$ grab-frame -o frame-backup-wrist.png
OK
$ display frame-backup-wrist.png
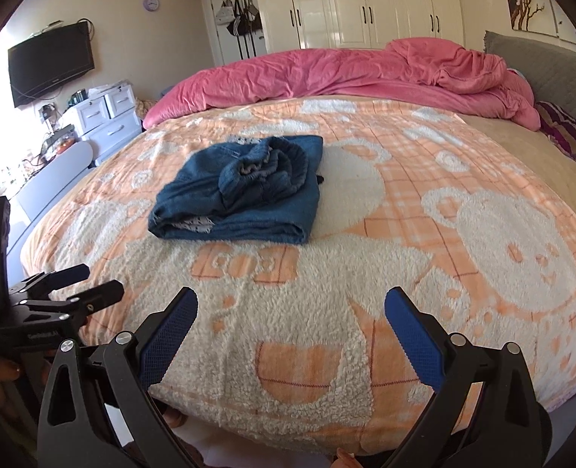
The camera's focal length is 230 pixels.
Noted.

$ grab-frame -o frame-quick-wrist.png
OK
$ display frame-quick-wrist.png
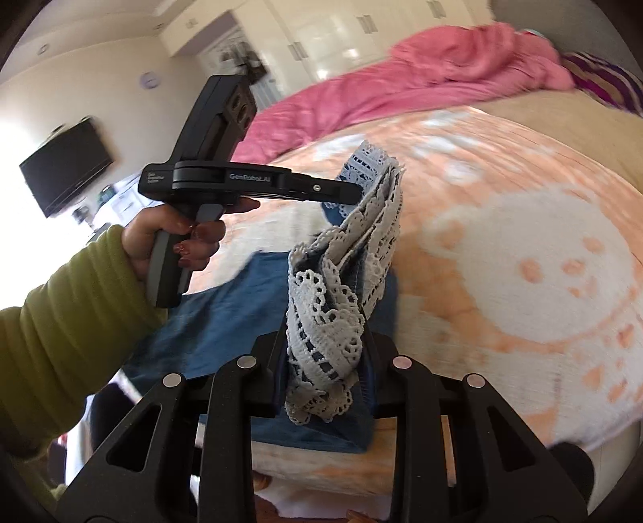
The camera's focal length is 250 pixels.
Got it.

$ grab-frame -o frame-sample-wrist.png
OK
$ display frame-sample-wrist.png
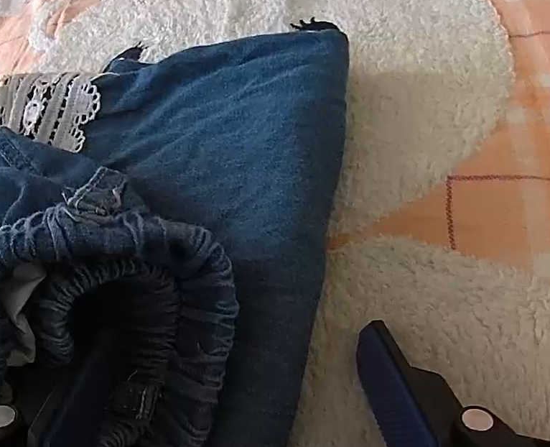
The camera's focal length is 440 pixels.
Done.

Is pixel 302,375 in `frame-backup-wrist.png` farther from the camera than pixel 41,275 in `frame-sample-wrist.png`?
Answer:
yes
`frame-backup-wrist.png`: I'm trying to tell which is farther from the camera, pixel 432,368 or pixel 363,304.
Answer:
pixel 363,304
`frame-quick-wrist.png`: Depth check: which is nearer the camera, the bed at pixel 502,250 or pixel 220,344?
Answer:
the bed at pixel 502,250
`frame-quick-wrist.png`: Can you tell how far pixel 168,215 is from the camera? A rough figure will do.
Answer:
~16cm
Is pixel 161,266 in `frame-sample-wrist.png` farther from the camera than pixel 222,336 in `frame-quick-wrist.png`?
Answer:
no
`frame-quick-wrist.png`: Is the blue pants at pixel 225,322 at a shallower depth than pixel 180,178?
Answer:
no
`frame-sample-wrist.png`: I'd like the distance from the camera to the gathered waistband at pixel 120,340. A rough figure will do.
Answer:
~10cm
